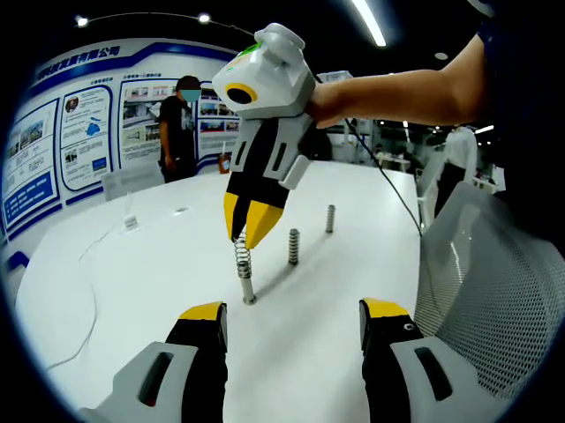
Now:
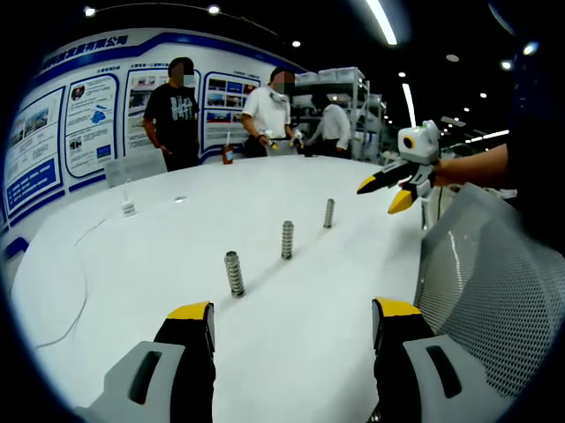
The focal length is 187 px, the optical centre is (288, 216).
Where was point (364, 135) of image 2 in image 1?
[357, 137]
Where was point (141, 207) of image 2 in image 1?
[144, 220]
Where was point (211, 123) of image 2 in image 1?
[205, 133]
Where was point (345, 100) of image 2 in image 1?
hidden
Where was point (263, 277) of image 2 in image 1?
[272, 283]
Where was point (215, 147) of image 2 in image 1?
[210, 156]
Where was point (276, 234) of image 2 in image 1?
[283, 242]
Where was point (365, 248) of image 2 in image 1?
[367, 250]
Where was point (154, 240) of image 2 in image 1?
[159, 252]
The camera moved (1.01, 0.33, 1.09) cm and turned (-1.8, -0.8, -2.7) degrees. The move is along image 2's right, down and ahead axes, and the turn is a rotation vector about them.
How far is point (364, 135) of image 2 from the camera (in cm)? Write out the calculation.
Match in image 1: (357, 137)
Lens distortion: too large to triangulate
Depth by eye ≈ 254.2 cm
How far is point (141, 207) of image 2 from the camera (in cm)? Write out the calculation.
Match in image 1: (144, 220)
Lens distortion: too large to triangulate
Depth by eye ≈ 41.5 cm
